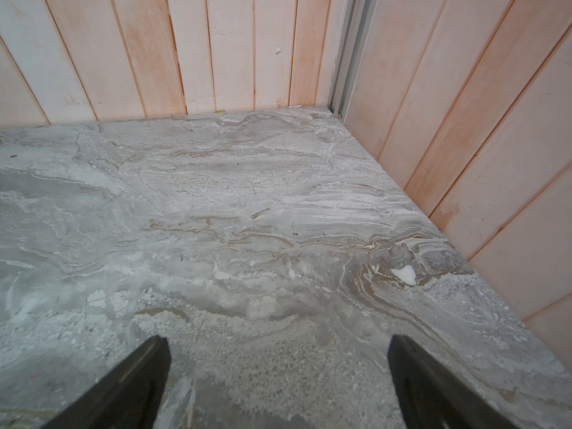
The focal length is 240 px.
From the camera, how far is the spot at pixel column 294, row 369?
The spot at pixel column 294, row 369 sits about 16.5 centimeters away.

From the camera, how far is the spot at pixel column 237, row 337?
The spot at pixel column 237, row 337 sits about 17.4 centimeters away.

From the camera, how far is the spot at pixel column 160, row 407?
The spot at pixel column 160, row 407 sits about 14.4 centimeters away.

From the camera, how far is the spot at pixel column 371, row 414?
The spot at pixel column 371, row 414 sits about 15.3 centimeters away.

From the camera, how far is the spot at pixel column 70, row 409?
The spot at pixel column 70, row 409 sits about 6.1 centimeters away.

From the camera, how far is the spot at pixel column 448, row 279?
The spot at pixel column 448, row 279 sits about 22.5 centimeters away.

